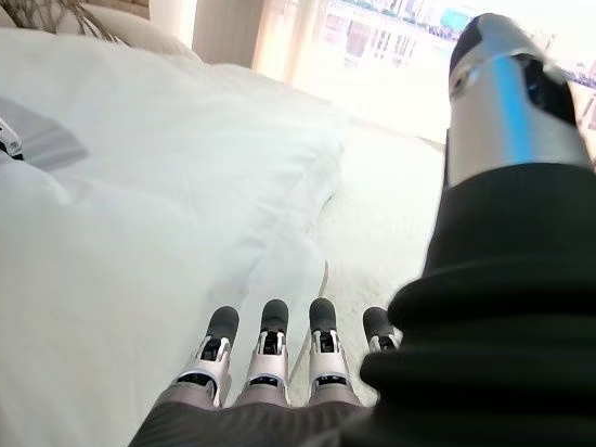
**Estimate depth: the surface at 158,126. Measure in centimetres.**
~35.5 centimetres

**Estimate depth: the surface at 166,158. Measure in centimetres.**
~30.2 centimetres

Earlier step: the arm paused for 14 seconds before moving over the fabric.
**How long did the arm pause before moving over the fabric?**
14 seconds

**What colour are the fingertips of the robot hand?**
Dark grey

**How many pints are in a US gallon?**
8 pints

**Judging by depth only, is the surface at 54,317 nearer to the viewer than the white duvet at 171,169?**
yep

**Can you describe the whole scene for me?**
A robot hand with silver and dark grey fingers reaches over a large spread of white fabric that looks like bedding. A pale, fluffy surface lies beside it, and bright light comes in from a window in the background. Part of another robotic device shows at the left edge.

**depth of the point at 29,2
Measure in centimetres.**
~82.8 centimetres

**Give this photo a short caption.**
Robot hand over white bedding

